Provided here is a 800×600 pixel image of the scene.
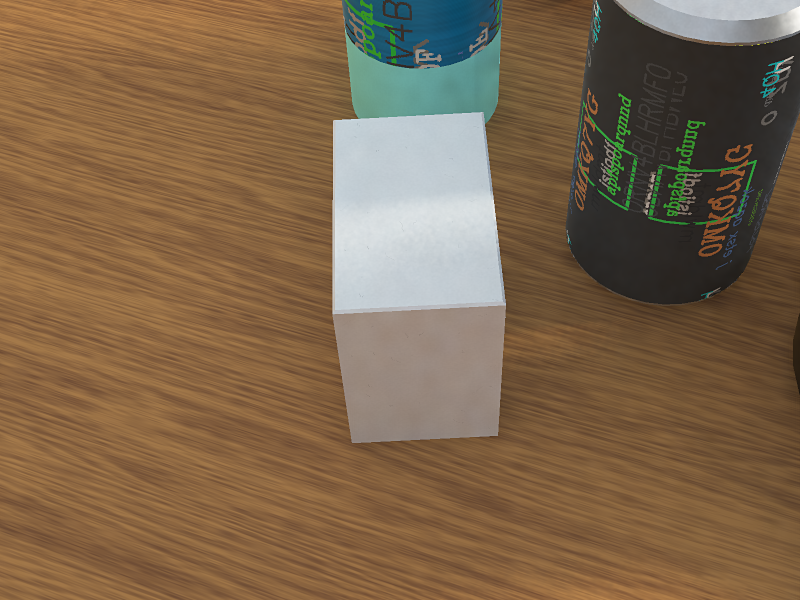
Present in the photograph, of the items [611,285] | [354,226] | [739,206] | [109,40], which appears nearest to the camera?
[354,226]

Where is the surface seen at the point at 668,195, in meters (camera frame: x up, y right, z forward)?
(0.032, 0.081, 0.332)

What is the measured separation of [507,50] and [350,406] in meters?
0.199

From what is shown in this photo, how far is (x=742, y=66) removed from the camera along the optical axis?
29.0 cm

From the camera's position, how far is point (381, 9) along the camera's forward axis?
382 mm

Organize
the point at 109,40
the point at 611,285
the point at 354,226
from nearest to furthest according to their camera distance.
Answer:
the point at 354,226, the point at 611,285, the point at 109,40

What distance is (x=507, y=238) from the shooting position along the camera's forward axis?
40.1cm

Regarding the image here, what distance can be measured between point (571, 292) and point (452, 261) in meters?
0.094

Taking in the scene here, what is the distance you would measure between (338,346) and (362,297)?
0.73 inches

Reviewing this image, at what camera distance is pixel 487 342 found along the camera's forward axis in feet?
1.012

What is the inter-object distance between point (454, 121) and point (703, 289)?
105 millimetres

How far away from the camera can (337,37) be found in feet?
1.552

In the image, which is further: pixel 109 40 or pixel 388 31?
pixel 109 40

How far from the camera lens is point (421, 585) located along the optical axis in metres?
0.322

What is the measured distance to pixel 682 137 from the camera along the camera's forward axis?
31.3cm

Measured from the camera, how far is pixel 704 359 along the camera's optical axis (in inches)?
14.40

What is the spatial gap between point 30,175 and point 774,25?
28.4cm

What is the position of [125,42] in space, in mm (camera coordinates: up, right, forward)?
(112, -119, 477)

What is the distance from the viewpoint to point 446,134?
334 mm

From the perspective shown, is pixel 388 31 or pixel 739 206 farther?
pixel 388 31

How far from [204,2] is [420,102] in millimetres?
137

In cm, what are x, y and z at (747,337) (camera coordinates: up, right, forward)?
(-1.3, 11.8, 37.0)
